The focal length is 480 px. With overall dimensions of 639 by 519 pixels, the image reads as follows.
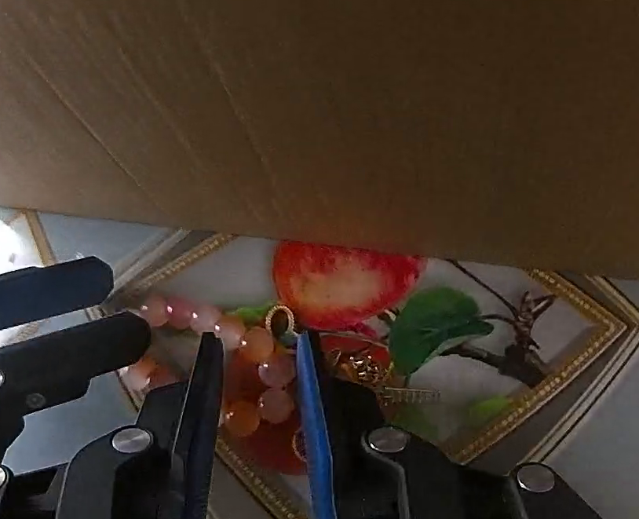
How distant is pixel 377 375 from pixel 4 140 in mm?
138

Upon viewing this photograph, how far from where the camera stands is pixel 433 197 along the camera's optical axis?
11.2 cm

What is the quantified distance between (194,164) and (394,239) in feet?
0.196

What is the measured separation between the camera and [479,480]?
77mm

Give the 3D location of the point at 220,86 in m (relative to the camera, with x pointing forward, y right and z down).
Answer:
(0.090, -0.019, -0.034)

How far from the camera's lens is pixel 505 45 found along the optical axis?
0.066 meters

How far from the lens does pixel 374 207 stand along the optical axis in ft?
0.405

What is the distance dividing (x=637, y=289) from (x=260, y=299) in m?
0.120

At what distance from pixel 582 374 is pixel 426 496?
7.7cm

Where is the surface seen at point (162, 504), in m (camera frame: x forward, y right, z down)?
(0.068, -0.024, 0.040)

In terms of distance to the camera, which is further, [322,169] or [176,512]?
[322,169]

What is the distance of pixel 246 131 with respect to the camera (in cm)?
10.3

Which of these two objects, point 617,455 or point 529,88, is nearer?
point 529,88

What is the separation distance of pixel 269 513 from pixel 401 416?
45 millimetres

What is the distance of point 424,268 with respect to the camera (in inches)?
5.69

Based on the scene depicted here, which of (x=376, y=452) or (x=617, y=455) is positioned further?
(x=617, y=455)

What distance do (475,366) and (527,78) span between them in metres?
0.083

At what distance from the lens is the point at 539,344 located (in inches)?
5.01

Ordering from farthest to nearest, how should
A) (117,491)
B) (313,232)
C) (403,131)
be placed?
(313,232) → (403,131) → (117,491)

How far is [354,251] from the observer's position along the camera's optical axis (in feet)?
0.496

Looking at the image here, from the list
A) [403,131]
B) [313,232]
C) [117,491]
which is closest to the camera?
[117,491]

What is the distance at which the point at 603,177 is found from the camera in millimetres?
90

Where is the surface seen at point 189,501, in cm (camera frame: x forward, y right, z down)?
(7.1, -2.0, 4.1)
